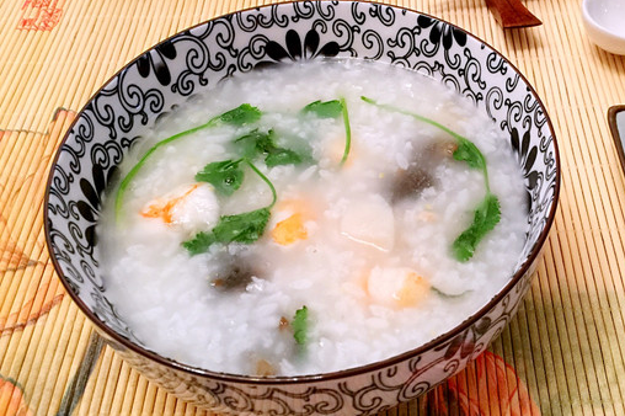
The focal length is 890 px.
(1) Distance of the bowl rim from the lens? Tell me briefly.
Solution: Roughly 23.4 cm.
(2) Distance of the white rice porridge from the lens? Tell me briefly.
Solution: Roughly 30.3 cm.
(3) Distance of the spot at pixel x=208, y=230 from the lens? Tell me briefly.
Solution: Roughly 29.9 cm.
(4) Distance of the spot at pixel x=222, y=184 from the lens? Tell me briefly.
Solution: Roughly 31.2 cm.
